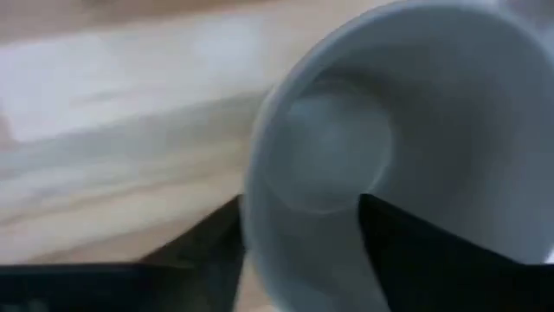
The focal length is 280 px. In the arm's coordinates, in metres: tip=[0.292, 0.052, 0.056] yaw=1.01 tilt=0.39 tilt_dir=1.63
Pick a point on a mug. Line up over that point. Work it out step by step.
Mug: pixel (347, 138)
Where the gripper would land: (284, 192)
Gap right in the image ≈ 0.030 m
Gap up in the image ≈ 0.026 m
Image right, in the arm's axes = (cos(yaw), sin(yaw)) = (cos(1.01), sin(1.01)) = (0.532, 0.847)
Image up, in the arm's axes = (-sin(yaw), cos(yaw)) = (-0.847, 0.532)
Move = gap right × image right + gap up × image up = 0.030 × (0.532, 0.847) + 0.026 × (-0.847, 0.532) = (-0.006, 0.039) m
Target = tip + move = (0.292, 0.052) + (-0.006, 0.039) = (0.286, 0.091) m
Distance to move = √((-0.006)² + 0.039²) = 0.039 m
Lined up before moving (within 0.02 m)? 0.039 ≥ 0.02, so no
